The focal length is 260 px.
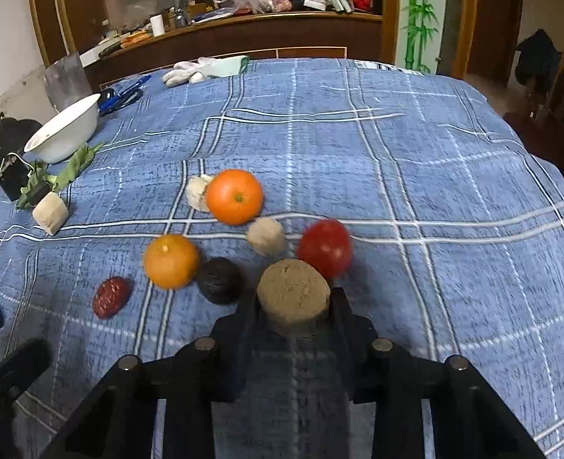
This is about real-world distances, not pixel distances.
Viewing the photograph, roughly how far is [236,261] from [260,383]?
0.071 meters

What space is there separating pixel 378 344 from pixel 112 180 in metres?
0.248

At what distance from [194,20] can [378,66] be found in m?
0.695

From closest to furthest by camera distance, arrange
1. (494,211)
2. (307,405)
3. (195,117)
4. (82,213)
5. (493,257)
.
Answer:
(307,405)
(493,257)
(494,211)
(82,213)
(195,117)

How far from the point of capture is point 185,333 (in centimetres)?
12.4

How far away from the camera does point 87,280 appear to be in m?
0.147

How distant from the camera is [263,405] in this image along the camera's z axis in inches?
3.91

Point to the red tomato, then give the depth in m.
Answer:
[324, 248], 0.125 m

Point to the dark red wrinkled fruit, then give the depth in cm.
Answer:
(112,297), 12.8 cm

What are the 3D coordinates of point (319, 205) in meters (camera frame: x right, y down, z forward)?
(0.025, -0.016, 0.174)

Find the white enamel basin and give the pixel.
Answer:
[65,132]

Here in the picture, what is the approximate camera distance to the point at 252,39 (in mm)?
605

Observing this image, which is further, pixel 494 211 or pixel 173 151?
pixel 173 151

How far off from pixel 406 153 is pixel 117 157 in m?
0.299

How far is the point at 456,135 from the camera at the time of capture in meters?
0.201

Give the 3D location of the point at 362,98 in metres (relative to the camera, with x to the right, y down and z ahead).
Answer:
(0.096, -0.157, 0.274)

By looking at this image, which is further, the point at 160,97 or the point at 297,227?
the point at 160,97

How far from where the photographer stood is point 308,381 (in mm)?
105

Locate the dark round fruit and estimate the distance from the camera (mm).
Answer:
(220, 280), 127 mm

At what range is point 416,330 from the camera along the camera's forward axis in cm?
11.3

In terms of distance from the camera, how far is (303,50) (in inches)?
24.67
